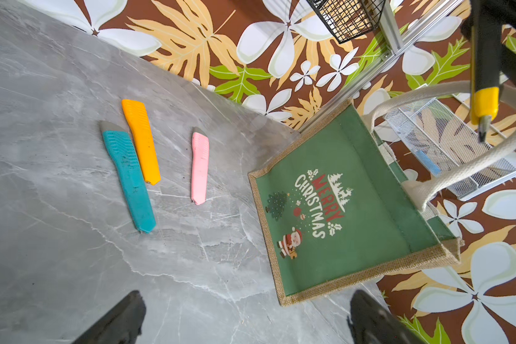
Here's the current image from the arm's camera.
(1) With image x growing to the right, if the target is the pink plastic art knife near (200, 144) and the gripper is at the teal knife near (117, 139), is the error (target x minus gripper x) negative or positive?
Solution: positive
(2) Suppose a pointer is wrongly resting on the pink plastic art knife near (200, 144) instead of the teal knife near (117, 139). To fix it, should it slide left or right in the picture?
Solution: left
